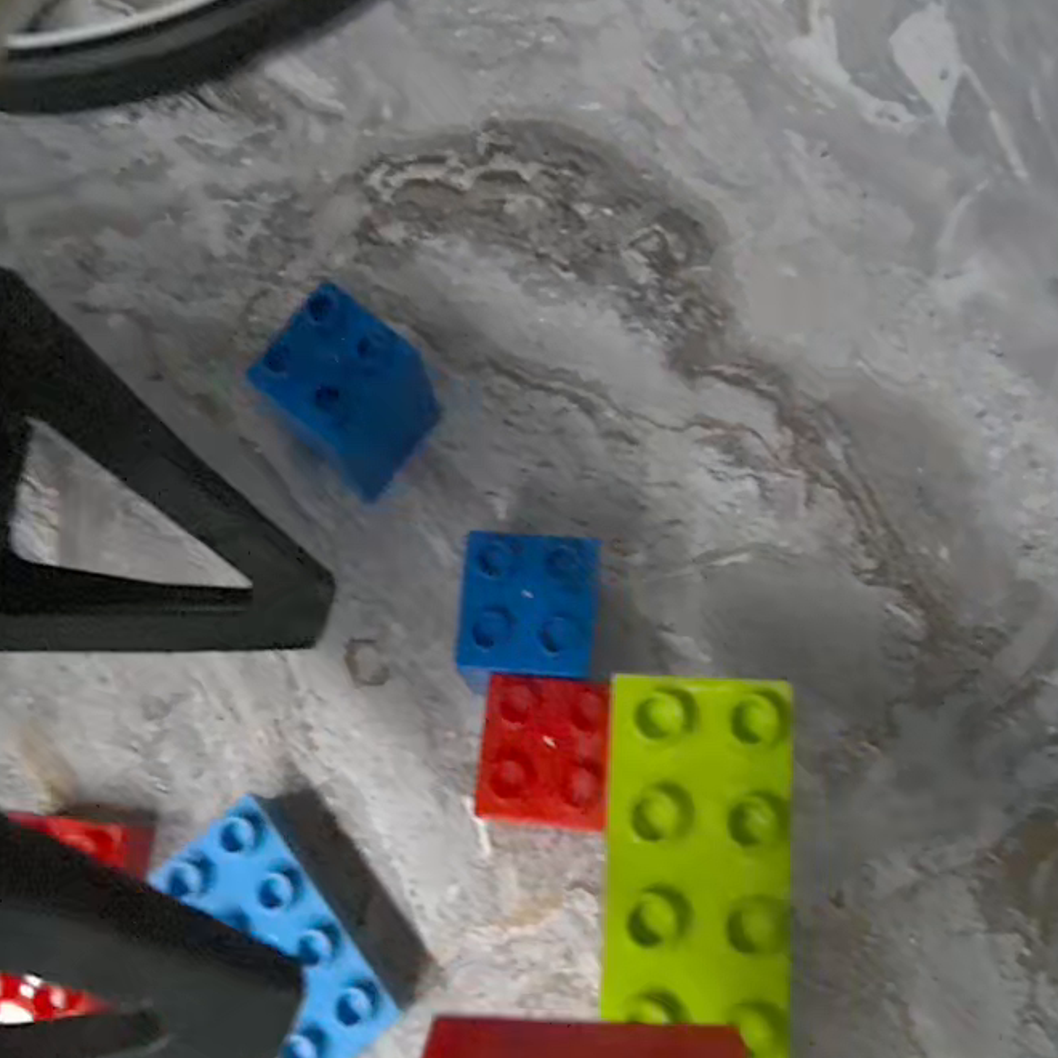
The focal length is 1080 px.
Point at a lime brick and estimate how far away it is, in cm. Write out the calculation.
Pixel: (702, 738)
Opposite edges: (606, 883), (791, 886)
Span in the image = √((791 - 606)² + (886 - 883)²) = 185 px
Real span ≈ 3.1 cm
Distance from the camera = focal length × real span / span in the image = 1080 × 3.1 / 185 = 18.1 cm
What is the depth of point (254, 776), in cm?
28.9
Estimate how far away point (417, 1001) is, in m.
0.275
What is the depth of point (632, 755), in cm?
18.7
